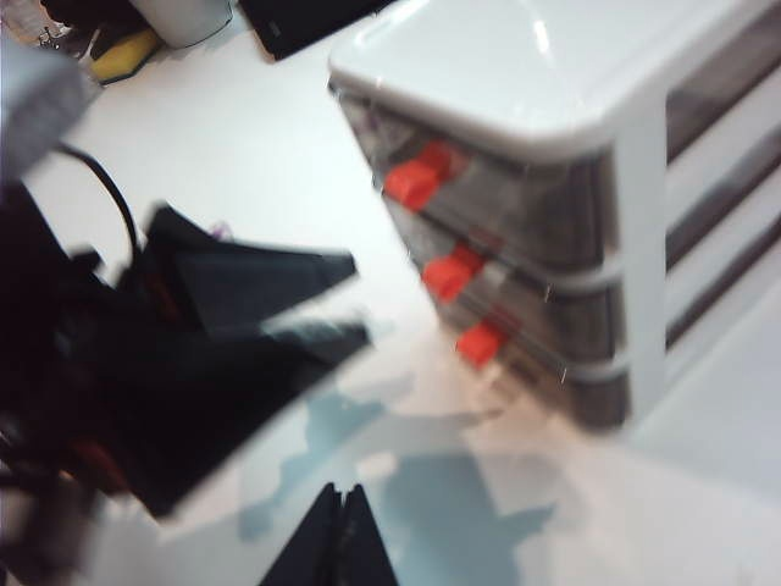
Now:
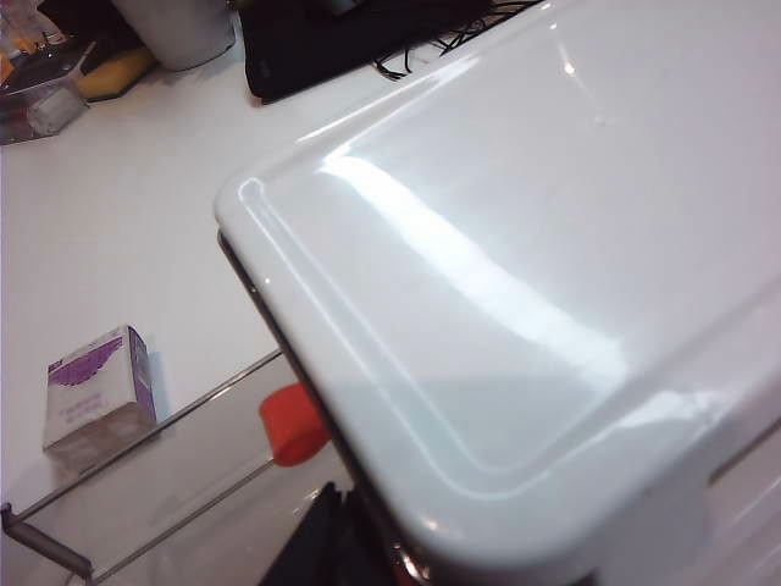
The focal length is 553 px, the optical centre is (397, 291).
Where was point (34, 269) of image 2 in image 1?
[103, 213]
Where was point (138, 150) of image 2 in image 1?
[168, 113]
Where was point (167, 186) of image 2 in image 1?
[207, 134]
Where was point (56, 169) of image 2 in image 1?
[92, 139]
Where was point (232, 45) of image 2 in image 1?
[230, 19]
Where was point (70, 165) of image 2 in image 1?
[104, 135]
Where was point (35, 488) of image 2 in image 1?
hidden
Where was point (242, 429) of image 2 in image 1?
hidden
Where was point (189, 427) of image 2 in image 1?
hidden
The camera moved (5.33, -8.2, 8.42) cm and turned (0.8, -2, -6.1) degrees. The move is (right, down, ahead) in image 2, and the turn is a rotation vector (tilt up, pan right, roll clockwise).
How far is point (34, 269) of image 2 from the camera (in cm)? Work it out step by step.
In image 1: (103, 213)
Lens distortion: small
Without the rotation = (103, 213) rotated by (-0.8, 2, 6.1) degrees = (137, 193)
Shift in x = 137 − 34 = 103 px
Pixels from centre = 137 − 397 = -260 px
Depth = (focal length × move right − pixels from centre × move ahead) ÷ shift = (553 × 5.33 − (-260) × 8.42) ÷ 103 = (2947.49 − (-2189.2)) ÷ 103 = 5136.69 ÷ 103 = 49.9 cm
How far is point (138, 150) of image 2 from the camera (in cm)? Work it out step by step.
In image 1: (168, 113)
Lens distortion: small
Without the rotation = (168, 113) rotated by (-0.8, 2, 6.1) degrees = (211, 102)
Shift in x = 211 − 138 = 73 px
Pixels from centre = 211 − 397 = -186 px
Depth = (focal length × move right − pixels from centre × move ahead) ÷ shift = (553 × 5.33 − (-186) × 8.42) ÷ 73 = (2947.49 − (-1566.12)) ÷ 73 = 4513.61 ÷ 73 = 61.8 cm
